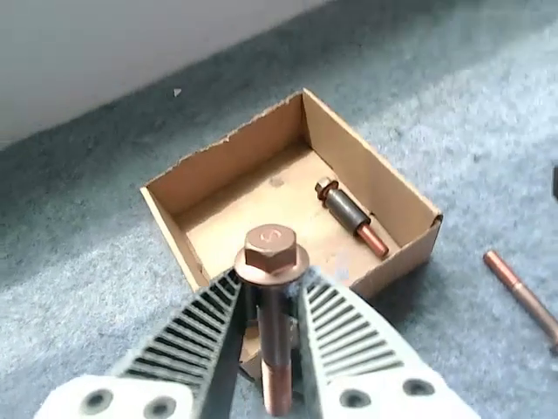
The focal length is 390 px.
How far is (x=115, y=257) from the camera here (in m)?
0.328

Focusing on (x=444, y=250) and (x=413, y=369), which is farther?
(x=444, y=250)

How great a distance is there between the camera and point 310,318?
3.96 inches

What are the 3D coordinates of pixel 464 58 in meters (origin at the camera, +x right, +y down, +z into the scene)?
(0.176, -0.144, 0.377)

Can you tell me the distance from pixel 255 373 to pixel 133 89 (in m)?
0.338

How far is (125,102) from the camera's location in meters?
0.432

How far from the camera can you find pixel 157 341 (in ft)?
0.306

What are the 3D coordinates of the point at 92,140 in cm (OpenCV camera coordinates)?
(-19.3, -7.1, 40.9)

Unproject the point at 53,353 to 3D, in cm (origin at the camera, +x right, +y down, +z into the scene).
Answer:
(-16.7, 10.6, 29.2)

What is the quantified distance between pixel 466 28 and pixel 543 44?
0.072 m

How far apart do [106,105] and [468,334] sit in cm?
40.9

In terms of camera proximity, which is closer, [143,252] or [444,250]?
[444,250]

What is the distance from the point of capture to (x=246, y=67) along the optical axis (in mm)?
426

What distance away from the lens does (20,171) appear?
403mm

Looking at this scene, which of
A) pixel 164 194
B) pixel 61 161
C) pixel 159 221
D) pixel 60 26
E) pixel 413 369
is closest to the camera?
pixel 413 369

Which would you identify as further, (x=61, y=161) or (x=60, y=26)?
(x=61, y=161)

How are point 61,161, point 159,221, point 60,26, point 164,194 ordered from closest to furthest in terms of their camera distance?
point 159,221, point 164,194, point 60,26, point 61,161

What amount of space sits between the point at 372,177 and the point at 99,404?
23.9cm

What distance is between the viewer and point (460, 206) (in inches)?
11.72

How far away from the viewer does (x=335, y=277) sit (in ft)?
0.931

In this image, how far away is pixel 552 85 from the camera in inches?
13.45

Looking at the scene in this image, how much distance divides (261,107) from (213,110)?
0.166 feet

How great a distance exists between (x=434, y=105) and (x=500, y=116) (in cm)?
5.4
